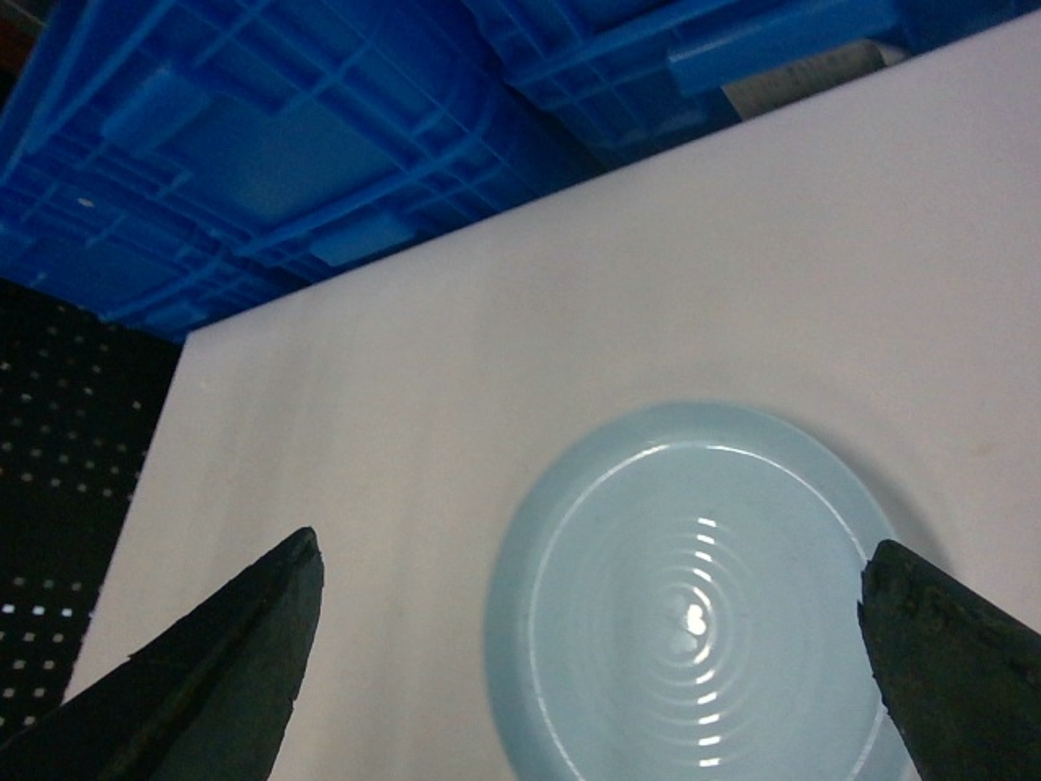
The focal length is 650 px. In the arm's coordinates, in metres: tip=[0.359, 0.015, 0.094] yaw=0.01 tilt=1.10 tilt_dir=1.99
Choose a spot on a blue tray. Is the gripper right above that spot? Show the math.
Blue tray: pixel (698, 602)
Where the gripper would land: (860, 642)
Error right in the picture ≈ -0.058 m
Error up in the picture ≈ 0.018 m
Picture right, in the arm's axes = (cos(yaw), sin(yaw)) = (cos(0.01), sin(0.01)) = (1.000, 0.010)
Picture up, in the arm's axes = (-sin(yaw), cos(yaw)) = (-0.010, 1.000)
Move = error right × picture right + error up × picture up = -0.058 × (1.000, 0.010) + 0.018 × (-0.010, 1.000) = (-0.058, 0.017) m
New position = tip + move = (0.359, 0.015) + (-0.058, 0.017) = (0.301, 0.032) m
Length of the move = √((-0.058)² + 0.017²) = 0.060 m
Lined up (within 0.02 m)? 0.060 ≥ 0.02, so no
